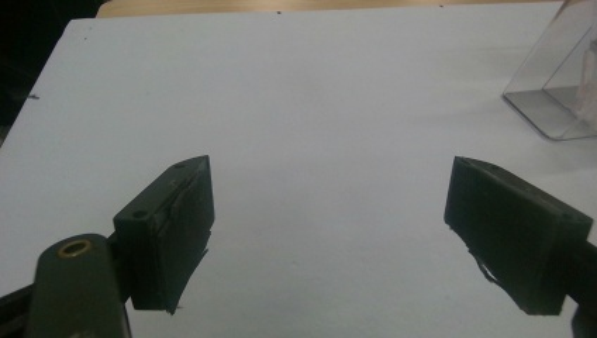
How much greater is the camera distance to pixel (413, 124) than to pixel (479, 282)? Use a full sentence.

Behind pixel (479, 282), at a greater camera distance, sits pixel (413, 124), by 7.4 cm.

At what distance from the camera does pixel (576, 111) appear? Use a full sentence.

By my estimate, pixel (576, 111) is 21.7 cm from the camera.

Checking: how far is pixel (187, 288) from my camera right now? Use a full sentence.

The distance between the lens and pixel (187, 288) is 13.9 cm.

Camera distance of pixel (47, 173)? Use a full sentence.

Seen from the camera, pixel (47, 173) lies at a depth of 17.4 cm.

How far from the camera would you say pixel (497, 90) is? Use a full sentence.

Measured from the camera, pixel (497, 90) is 25.8 cm away.

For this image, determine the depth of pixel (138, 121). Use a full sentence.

Pixel (138, 121) sits 20.6 cm from the camera.

